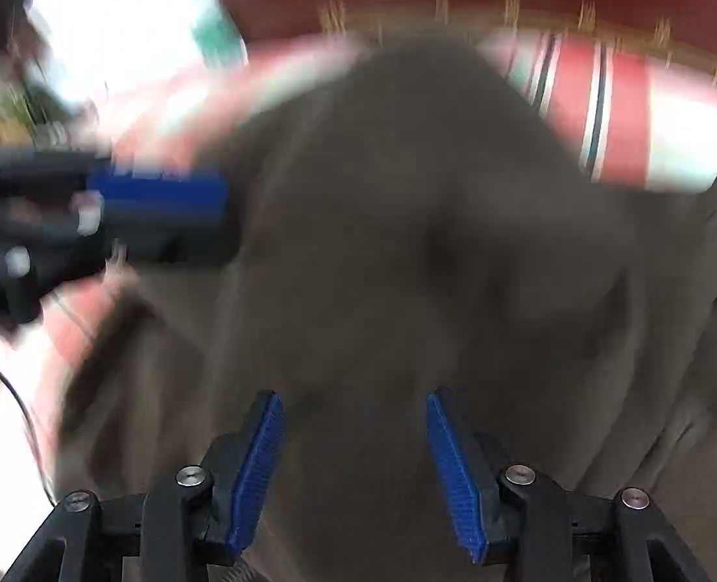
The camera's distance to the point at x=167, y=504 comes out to 0.061 meters.
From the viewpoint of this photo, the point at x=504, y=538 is 0.059 meters away.
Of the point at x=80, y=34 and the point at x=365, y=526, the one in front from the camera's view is the point at x=365, y=526.
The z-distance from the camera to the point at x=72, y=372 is 0.302 meters.
